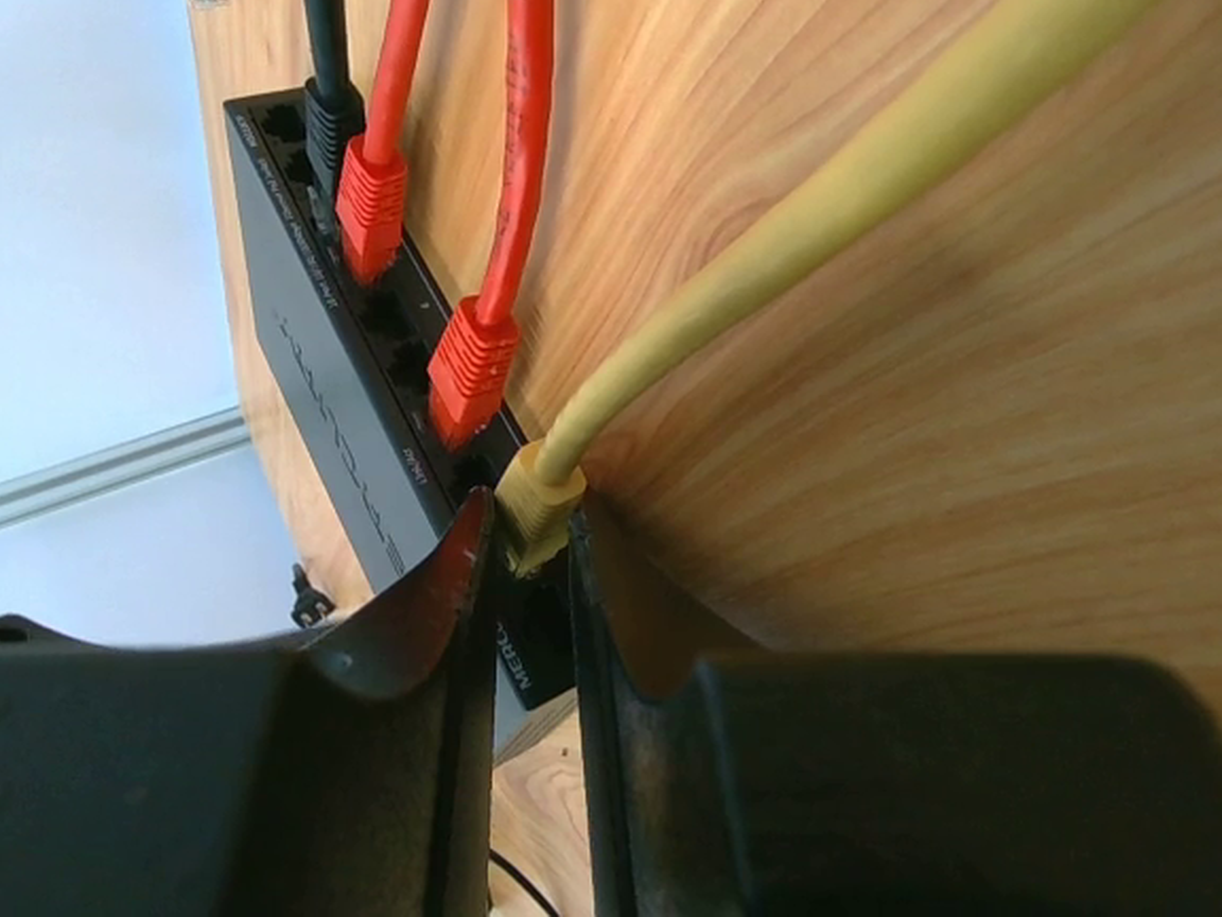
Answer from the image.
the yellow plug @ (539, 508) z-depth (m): 0.13
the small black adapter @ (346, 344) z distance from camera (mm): 168
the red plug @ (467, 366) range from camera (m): 0.14
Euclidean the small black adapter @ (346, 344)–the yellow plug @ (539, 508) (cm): 6
